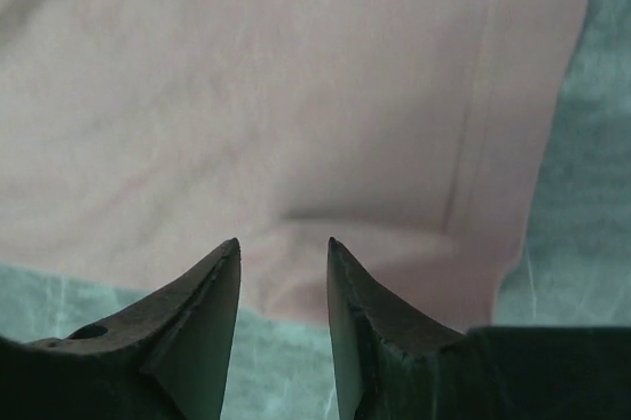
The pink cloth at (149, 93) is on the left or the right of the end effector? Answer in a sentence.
To bring the tool in line with the pink cloth at (149, 93), nudge it left.
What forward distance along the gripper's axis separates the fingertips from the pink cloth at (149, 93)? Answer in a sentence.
Along where the gripper points, the separation between its tips and the pink cloth at (149, 93) is 0.060 m.
